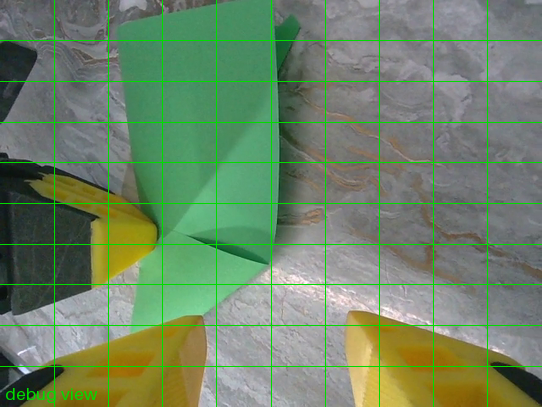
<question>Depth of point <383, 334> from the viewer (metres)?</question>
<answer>Around 0.08 meters</answer>
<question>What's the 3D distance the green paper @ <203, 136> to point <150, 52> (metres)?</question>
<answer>Around 0.05 meters</answer>
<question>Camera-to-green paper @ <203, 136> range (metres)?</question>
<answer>Around 0.15 meters</answer>
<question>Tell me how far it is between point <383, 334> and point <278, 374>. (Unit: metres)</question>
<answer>Around 0.10 meters</answer>
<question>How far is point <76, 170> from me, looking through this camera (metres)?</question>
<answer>Around 0.22 meters</answer>
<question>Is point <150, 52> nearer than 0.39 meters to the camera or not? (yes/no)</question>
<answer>Yes</answer>
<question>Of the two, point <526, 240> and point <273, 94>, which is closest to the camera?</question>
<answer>Point <526, 240></answer>
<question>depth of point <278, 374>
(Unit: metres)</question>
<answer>Around 0.16 meters</answer>
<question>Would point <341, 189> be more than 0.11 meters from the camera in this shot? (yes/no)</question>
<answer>Yes</answer>
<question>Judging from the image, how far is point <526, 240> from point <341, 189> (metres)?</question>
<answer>Around 0.06 meters</answer>
